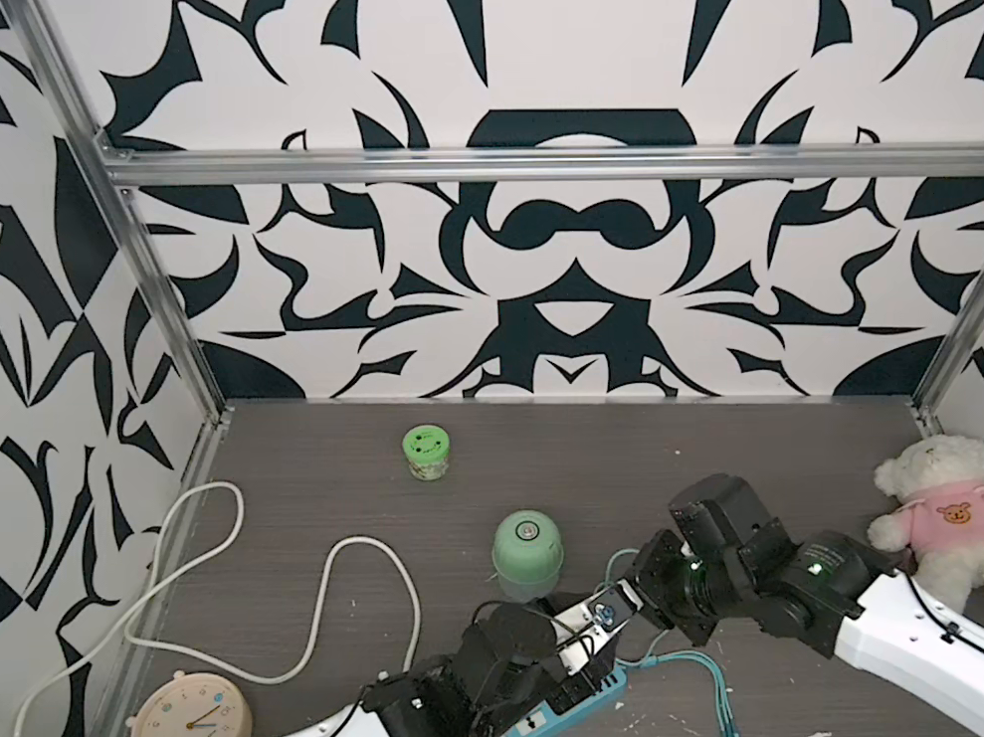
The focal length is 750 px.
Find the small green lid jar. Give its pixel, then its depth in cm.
(425, 446), 109.8 cm
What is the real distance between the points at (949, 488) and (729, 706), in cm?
43.1
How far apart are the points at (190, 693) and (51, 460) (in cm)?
31.3
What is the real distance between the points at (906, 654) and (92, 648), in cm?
90.4
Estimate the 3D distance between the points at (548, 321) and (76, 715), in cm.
81.9
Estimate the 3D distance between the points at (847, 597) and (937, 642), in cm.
6.1
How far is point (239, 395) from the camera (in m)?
1.245
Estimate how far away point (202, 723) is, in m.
0.862
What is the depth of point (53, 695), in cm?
86.6
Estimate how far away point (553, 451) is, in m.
1.169
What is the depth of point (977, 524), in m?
0.973
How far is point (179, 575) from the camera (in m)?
1.013
